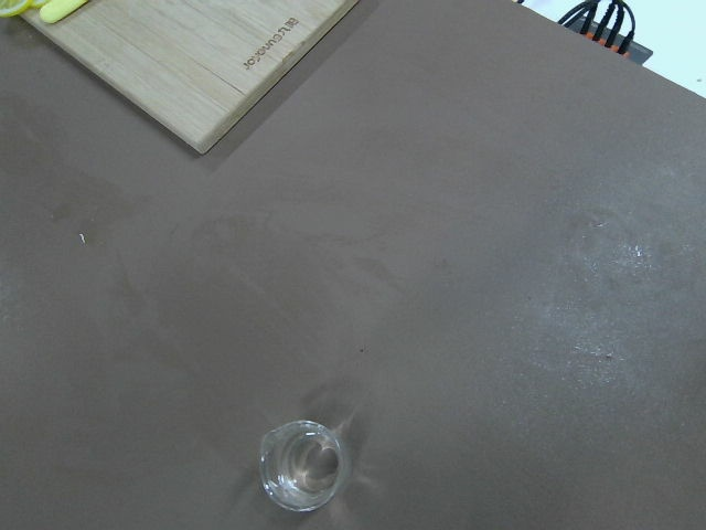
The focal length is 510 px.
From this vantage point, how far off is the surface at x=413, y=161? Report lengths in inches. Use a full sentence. Looking through the camera, the surface at x=413, y=161 is about 17.0 inches away.
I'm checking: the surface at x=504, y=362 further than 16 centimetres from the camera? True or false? True.
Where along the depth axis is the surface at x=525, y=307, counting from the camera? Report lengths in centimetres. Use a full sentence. From the lens, the surface at x=525, y=307 is about 37.6 centimetres away.
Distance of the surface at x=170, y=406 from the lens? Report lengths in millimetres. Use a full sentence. The surface at x=170, y=406 has a depth from the camera of 379 millimetres.
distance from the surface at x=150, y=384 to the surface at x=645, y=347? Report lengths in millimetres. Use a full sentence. The actual distance between the surface at x=150, y=384 and the surface at x=645, y=347 is close to 361 millimetres.
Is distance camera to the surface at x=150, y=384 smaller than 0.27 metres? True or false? False.
